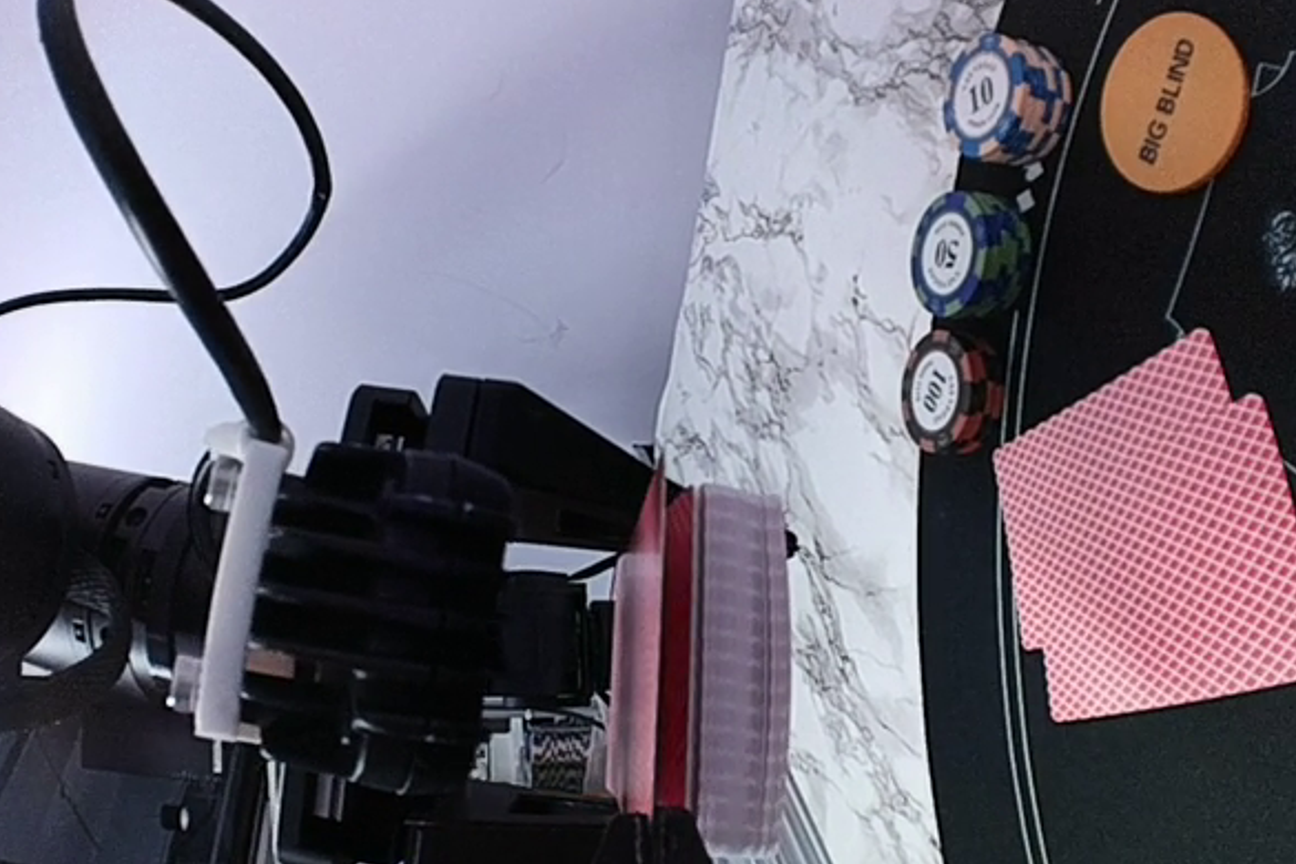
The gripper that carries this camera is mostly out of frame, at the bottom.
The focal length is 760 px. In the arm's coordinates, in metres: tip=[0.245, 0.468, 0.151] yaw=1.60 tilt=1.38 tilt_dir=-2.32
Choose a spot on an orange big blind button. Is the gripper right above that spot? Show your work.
Orange big blind button: at (1177, 83)
Where the gripper would land: (1237, 727)
Error right in the image ≈ 0.031 m (measured parallel to the ground, though from here the point appears left of the landing spot)
Error up in the image ≈ 0.150 m
Image right, in the arm's axes = (cos(yaw), sin(yaw)) = (cos(1.60), sin(1.60)) = (-0.029, 1.000)
Image up, in the arm's axes = (-sin(yaw), cos(yaw)) = (-1.000, -0.029)
Move = error right × image right + error up × image up = 0.031 × (-0.029, 1.000) + 0.150 × (-1.000, -0.029) = (-0.151, 0.027) m
Target = tip + move = (0.245, 0.468) + (-0.151, 0.027) = (0.094, 0.495) m
Distance to move = √((-0.151)² + 0.027²) = 0.153 m
Lined up (within 0.02 m)? 0.153 ≥ 0.02, so no
